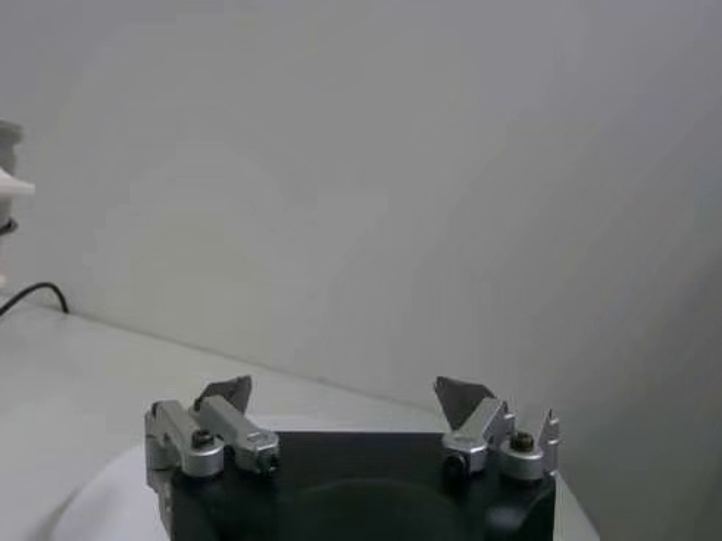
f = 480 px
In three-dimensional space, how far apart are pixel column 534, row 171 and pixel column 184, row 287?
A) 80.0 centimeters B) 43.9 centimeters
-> B
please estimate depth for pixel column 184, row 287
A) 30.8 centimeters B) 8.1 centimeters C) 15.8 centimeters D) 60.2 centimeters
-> D
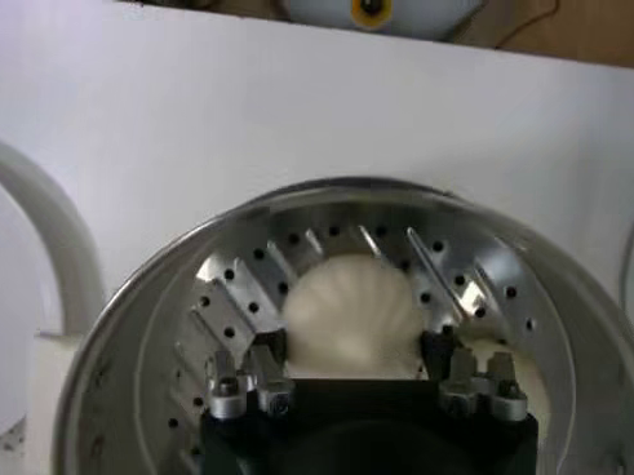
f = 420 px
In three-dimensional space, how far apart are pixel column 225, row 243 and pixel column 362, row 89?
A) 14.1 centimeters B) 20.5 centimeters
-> B
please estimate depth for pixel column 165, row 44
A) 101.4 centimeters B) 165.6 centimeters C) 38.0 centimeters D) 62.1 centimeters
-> C
